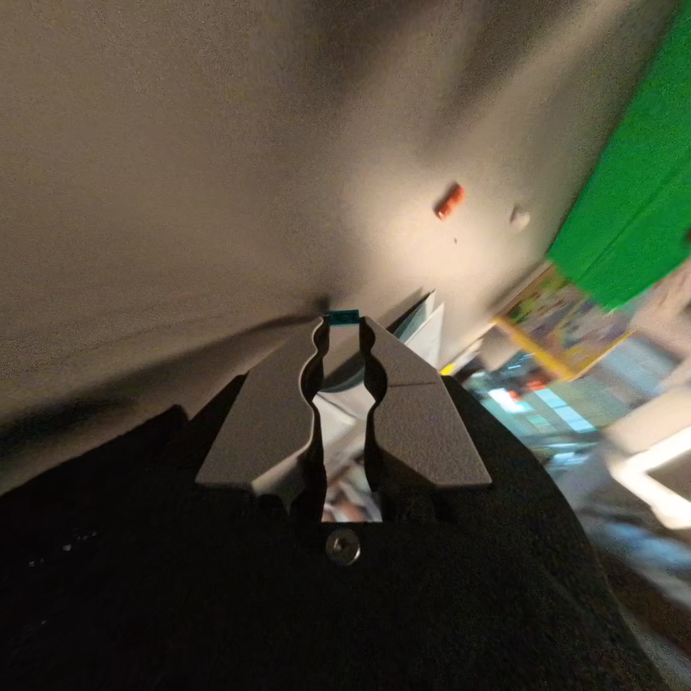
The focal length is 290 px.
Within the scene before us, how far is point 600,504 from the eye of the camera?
3852mm

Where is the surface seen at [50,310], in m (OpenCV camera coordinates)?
(-0.073, -0.009, 0.072)

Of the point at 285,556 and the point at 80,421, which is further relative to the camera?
the point at 80,421

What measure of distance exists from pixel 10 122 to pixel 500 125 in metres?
0.162

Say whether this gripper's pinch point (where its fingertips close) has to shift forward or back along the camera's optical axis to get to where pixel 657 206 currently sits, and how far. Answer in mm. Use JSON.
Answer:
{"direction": "forward", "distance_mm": 72}

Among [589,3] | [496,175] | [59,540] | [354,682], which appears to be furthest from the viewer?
[496,175]

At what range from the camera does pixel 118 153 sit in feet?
0.197

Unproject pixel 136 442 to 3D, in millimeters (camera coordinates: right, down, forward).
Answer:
(-72, 34, 101)

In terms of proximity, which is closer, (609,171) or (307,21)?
(307,21)

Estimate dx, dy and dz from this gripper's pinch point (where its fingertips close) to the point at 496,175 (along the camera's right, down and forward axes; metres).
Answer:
(0.083, -0.079, 0.005)

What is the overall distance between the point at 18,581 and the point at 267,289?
100mm

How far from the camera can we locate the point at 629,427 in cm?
67.5

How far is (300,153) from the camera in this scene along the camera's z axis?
0.083 meters

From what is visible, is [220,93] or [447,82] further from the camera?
[447,82]

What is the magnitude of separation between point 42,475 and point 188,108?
118 millimetres

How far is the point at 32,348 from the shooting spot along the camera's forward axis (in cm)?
7.6

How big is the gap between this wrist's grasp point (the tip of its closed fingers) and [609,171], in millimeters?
268

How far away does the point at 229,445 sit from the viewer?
0.239ft

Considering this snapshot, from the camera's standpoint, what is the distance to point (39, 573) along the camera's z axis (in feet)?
0.248

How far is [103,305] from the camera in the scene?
0.079 m

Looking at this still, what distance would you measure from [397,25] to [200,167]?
63 millimetres

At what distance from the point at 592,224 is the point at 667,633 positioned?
4.426 m

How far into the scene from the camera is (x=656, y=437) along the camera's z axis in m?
0.649

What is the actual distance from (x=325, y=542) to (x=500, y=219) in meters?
0.223

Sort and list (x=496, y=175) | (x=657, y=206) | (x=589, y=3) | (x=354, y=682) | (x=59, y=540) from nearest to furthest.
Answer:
1. (x=354, y=682)
2. (x=59, y=540)
3. (x=589, y=3)
4. (x=496, y=175)
5. (x=657, y=206)

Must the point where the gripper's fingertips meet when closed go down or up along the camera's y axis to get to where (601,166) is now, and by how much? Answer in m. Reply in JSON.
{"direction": "up", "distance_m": 0.136}

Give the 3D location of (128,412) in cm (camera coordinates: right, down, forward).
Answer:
(-8.5, 2.6, 11.4)
